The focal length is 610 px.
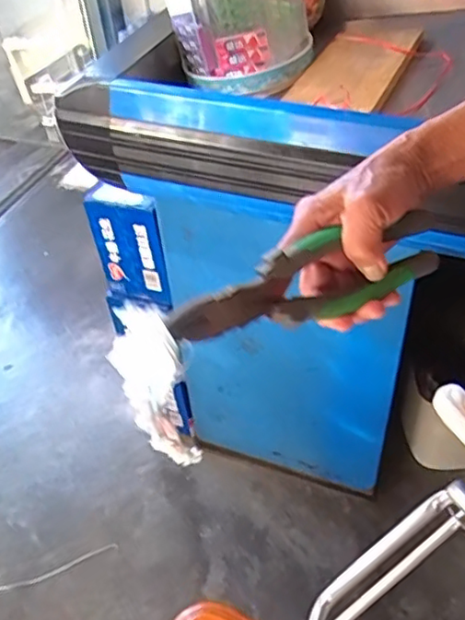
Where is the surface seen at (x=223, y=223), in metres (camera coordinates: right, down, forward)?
(-0.013, -0.121, 0.843)

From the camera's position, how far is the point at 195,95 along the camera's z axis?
2.337ft

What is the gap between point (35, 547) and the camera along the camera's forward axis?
123.7 centimetres

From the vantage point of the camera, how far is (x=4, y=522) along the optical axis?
50.27 inches

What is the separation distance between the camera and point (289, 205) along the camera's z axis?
75.2 cm

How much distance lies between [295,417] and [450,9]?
760 mm

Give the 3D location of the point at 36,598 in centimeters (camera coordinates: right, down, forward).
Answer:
(-36.0, 52.9, 116.5)

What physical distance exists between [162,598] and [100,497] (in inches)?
9.73

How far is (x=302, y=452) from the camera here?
122.4 centimetres

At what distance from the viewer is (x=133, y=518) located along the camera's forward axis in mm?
1262

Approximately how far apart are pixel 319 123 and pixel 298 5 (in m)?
0.34

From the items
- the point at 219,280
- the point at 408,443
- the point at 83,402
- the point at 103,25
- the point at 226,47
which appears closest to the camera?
the point at 226,47

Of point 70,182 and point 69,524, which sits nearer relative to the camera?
point 69,524

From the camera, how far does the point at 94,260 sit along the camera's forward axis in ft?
5.95

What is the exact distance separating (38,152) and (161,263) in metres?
1.46

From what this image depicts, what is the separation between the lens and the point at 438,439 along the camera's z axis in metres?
1.20

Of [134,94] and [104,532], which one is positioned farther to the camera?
[104,532]

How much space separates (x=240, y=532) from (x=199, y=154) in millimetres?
802

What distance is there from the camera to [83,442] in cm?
139.2

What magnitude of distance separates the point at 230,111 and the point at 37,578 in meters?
0.96

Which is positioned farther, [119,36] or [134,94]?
[119,36]

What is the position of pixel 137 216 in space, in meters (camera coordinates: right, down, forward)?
(-0.149, -0.148, 0.956)

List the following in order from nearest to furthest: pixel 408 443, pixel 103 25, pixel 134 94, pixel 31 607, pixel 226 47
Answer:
pixel 134 94 → pixel 226 47 → pixel 31 607 → pixel 408 443 → pixel 103 25
